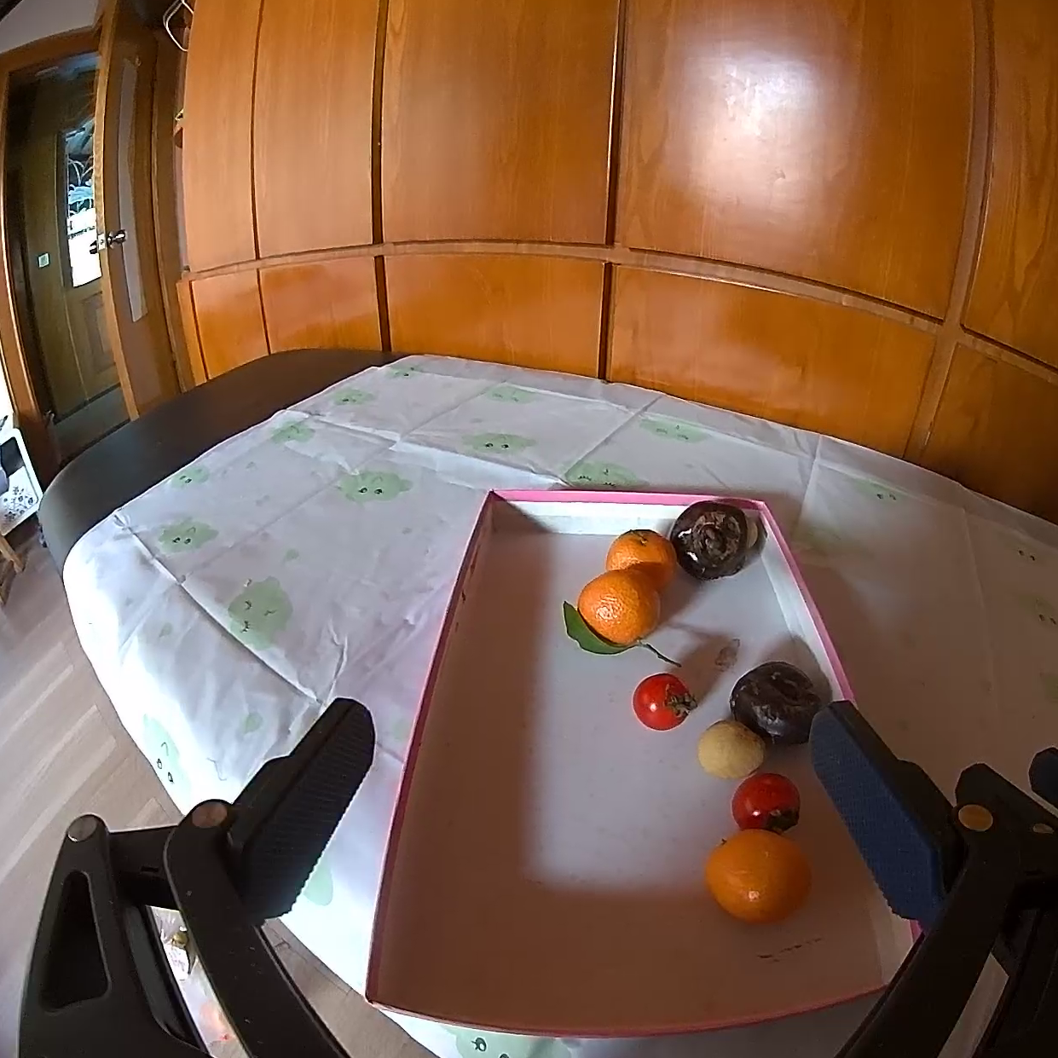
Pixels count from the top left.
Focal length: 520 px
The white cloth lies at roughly 306 millimeters from the camera.
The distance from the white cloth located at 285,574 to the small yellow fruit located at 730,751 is 290 millimeters.
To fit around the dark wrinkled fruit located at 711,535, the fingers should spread 48 millimeters.
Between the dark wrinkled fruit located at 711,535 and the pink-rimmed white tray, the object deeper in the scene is the dark wrinkled fruit.
